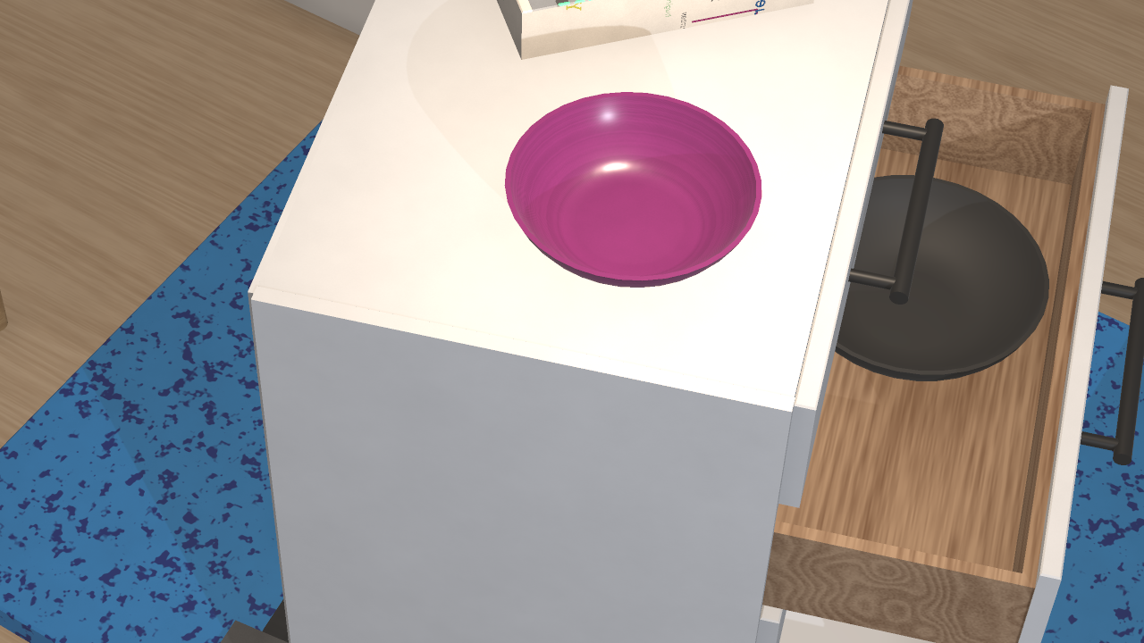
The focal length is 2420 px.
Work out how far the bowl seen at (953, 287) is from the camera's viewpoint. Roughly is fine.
1.6 m
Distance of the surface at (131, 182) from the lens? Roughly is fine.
3.1 m
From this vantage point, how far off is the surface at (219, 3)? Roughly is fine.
3.3 m
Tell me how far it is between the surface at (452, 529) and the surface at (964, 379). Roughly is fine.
0.3 m
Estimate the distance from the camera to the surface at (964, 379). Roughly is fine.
1.5 m
